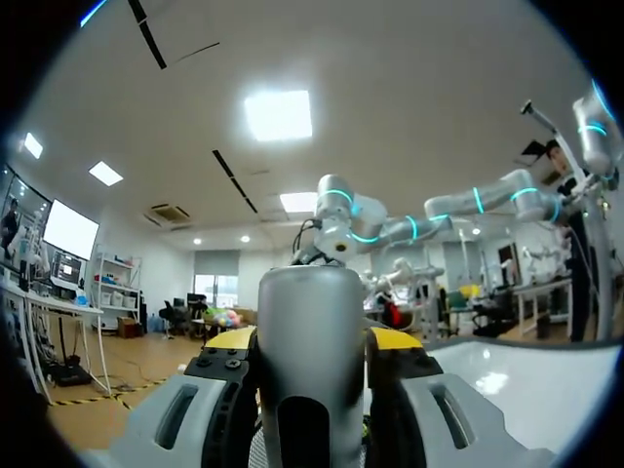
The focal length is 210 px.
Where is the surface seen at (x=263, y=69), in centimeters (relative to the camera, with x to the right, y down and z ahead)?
(-43.9, -141.5, 122.5)

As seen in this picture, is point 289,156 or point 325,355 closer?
point 325,355

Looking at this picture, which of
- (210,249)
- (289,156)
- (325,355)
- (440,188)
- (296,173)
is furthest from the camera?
(210,249)

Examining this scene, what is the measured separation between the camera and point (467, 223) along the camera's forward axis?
4179mm

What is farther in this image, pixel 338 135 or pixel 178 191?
pixel 178 191

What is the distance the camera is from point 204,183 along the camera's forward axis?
103.89 inches

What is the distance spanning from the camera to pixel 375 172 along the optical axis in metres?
2.704

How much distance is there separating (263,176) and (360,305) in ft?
9.393

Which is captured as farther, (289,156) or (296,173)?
(296,173)

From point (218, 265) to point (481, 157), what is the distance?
5.932 m

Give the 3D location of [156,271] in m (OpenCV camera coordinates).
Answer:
(-3.921, 0.747, 3.896)

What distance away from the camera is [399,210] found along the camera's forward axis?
376.4 cm

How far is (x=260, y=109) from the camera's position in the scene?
1562 mm

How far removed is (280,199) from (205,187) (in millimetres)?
1244

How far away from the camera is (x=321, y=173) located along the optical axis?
2.709 m

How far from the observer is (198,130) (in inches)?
67.05

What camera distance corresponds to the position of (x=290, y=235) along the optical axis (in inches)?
181.20

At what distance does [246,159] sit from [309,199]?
1.328 meters

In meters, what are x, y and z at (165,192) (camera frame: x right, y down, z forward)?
(-2.475, -0.792, 2.642)

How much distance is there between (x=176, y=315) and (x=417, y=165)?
5.558 meters

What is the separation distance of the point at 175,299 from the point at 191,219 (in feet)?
7.587

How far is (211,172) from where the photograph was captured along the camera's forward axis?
2.424 m

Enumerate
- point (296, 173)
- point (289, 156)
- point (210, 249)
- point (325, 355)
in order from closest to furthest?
point (325, 355) → point (289, 156) → point (296, 173) → point (210, 249)
